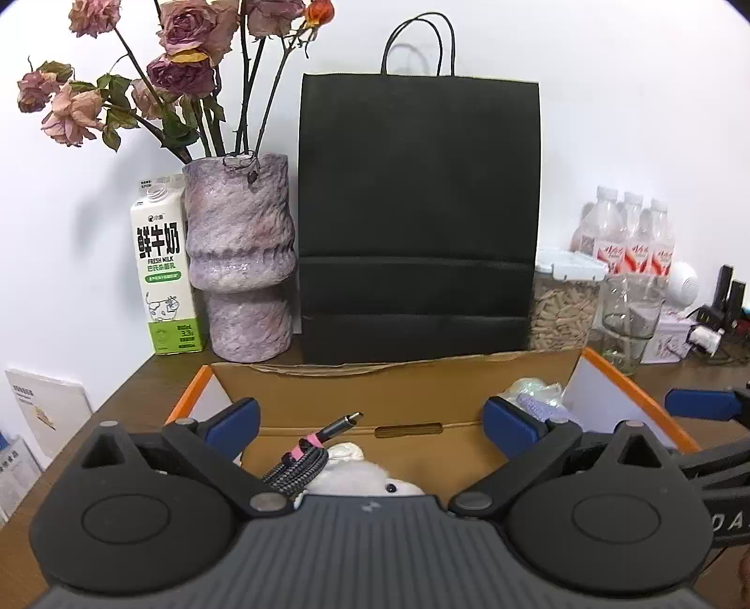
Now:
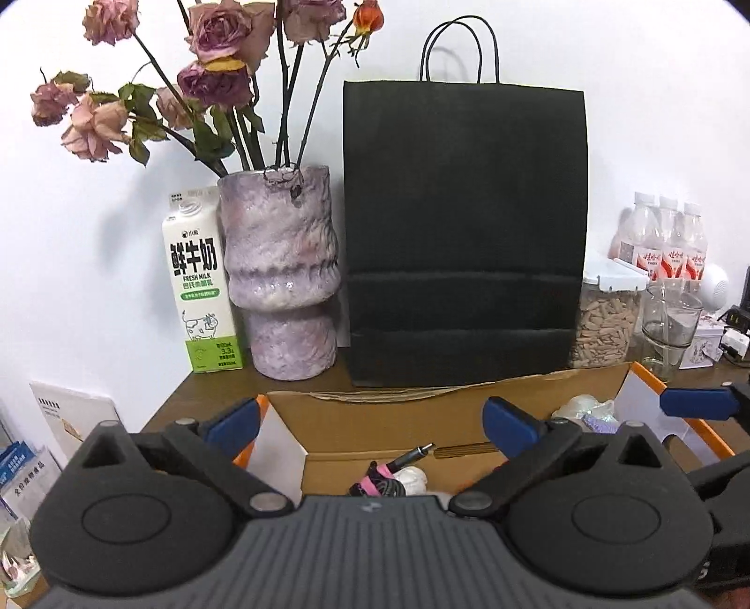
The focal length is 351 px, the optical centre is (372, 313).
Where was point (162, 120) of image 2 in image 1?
[136, 109]
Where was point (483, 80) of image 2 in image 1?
[441, 73]
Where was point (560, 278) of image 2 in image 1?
[511, 266]
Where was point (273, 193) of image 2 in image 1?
[231, 179]
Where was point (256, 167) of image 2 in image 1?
[217, 155]
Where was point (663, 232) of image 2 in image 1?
[627, 227]
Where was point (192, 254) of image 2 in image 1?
[157, 238]
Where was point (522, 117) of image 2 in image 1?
[475, 108]
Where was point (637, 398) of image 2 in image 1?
[592, 389]
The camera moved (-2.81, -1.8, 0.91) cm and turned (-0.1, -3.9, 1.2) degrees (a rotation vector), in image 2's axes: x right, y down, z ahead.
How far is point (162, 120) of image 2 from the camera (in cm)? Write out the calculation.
Match in image 1: (136, 109)
Lens distortion: too large to triangulate
Depth by eye ≈ 30.8 cm
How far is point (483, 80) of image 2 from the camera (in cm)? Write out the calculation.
Match in image 1: (441, 73)
Lens distortion: too large to triangulate
Depth by eye ≈ 36.3 cm
